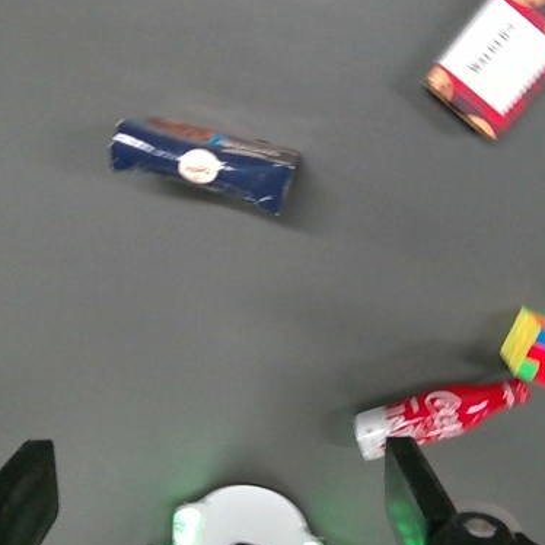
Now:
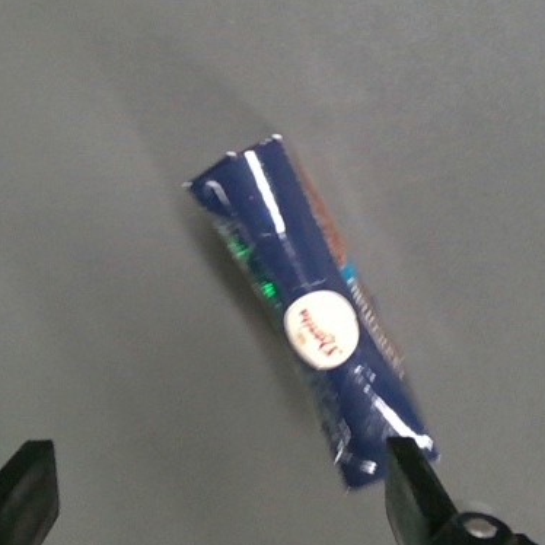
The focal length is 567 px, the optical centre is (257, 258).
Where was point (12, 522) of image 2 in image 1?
on the gripper
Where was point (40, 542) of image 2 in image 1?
on the gripper
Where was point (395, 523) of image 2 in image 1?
on the gripper
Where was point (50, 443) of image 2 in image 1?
on the gripper
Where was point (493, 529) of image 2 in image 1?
on the gripper
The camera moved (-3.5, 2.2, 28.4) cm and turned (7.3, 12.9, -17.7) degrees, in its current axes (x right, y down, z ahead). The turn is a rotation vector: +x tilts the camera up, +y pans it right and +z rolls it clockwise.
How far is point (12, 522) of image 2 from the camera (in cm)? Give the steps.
Match in image 1: it moves with the camera, so can't triangulate
Depth by eye ≈ 12.3 cm
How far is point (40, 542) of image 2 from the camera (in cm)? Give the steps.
Match in image 1: it moves with the camera, so can't triangulate
Depth by eye ≈ 13.9 cm
